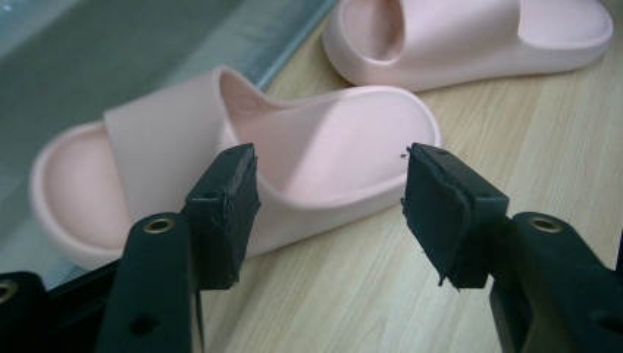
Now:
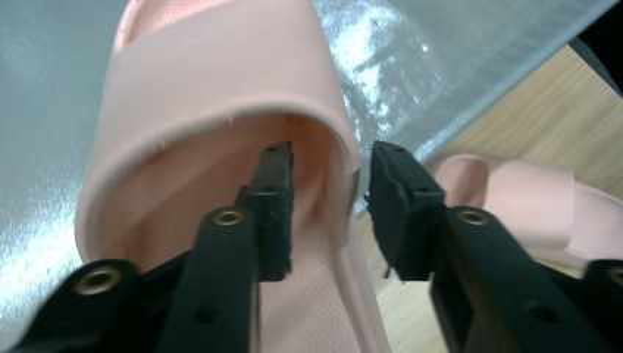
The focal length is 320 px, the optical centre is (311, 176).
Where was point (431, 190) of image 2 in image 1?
on the gripper
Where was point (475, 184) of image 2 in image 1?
[391, 15]
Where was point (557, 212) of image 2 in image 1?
out of view
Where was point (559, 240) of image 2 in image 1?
[507, 8]
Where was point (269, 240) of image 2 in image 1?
on the gripper
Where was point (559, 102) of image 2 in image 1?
out of view
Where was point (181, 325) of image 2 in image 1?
on the gripper
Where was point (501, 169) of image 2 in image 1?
out of view
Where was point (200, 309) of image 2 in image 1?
on the gripper
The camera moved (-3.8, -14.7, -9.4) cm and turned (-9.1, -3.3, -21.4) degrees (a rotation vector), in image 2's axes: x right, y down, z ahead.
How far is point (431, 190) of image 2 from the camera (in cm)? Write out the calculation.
Same point in image 1: it moves with the camera, so can't triangulate
Estimated depth ~ 8.2 cm
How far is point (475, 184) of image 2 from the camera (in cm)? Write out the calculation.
Same point in image 1: (391, 15)
Lens distortion: small
Corrected for the turn = (391, 15) rotated by (9.1, 3.3, 21.4) degrees = (489, -8)
Disparity in y = -8 - 184 = -192 px
Pixels from centre = -8 - 176 = -184 px
Depth = (focal length * move down - pixels from centre * move ahead) / disparity = (320 * (-14.7) - (-184) * (-9.4)) / (-192) = (-4704 - 1729.6) / (-192) = -6433.6 / (-192) = 33.5 cm
